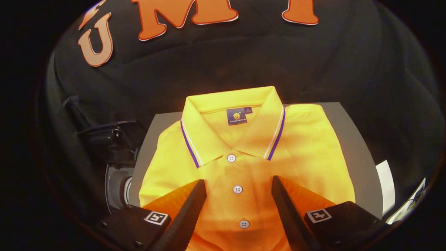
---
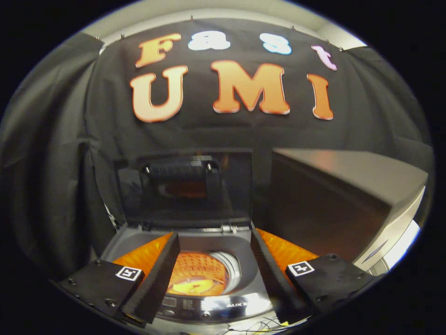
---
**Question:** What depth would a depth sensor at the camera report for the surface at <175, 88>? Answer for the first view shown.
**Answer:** 64.2 centimeters or so.

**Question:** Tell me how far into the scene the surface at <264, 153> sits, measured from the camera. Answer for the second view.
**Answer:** Maybe 67.5 centimeters.

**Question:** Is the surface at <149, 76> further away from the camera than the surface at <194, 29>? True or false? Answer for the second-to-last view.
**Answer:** True.

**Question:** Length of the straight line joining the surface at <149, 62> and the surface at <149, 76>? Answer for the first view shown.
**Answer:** Close to 7.9 centimeters.

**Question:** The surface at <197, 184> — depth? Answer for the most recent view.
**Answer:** Its depth is about 38.1 centimeters.

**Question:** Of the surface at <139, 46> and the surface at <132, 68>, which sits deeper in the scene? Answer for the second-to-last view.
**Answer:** The surface at <132, 68> lies farther out.

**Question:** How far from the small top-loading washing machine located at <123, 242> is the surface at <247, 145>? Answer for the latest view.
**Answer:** They're about 64.2 centimeters apart.

